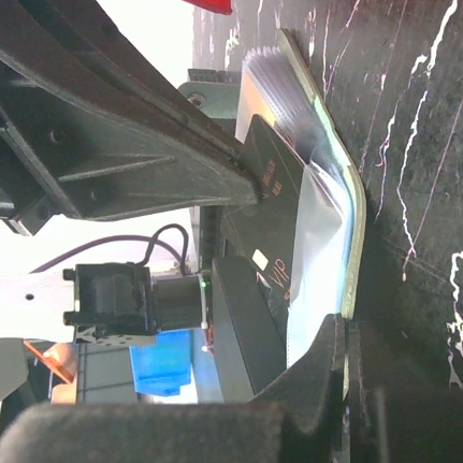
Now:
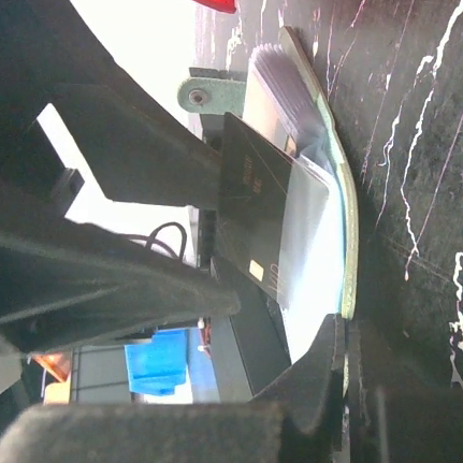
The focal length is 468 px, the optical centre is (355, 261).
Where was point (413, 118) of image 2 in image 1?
[408, 118]
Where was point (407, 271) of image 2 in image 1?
[405, 271]
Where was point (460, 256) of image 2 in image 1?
[456, 256]
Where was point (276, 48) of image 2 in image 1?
[274, 51]
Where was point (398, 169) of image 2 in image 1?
[394, 169]
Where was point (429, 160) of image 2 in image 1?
[424, 160]
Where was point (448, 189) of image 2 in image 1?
[444, 190]
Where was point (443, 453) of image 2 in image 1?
on the gripper
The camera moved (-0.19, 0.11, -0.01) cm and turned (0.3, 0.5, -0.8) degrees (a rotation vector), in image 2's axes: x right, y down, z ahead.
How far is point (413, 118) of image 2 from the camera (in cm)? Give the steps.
Same point in image 1: (408, 118)
Lens distortion: small
Corrected for the turn = (408, 118) rotated by (-0.3, -0.5, 0.8) degrees = (406, 122)
Parallax in x = 406 − 413 = -7 px, too small to triangulate
Estimated depth ≈ 12.9 cm
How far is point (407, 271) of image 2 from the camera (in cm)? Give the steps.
Same point in image 1: (405, 271)
Lens distortion: small
Corrected for the turn = (405, 271) rotated by (-0.3, -0.5, 0.8) degrees = (401, 274)
Parallax in x = 401 − 407 = -6 px, too small to triangulate
Estimated depth ≈ 13.8 cm
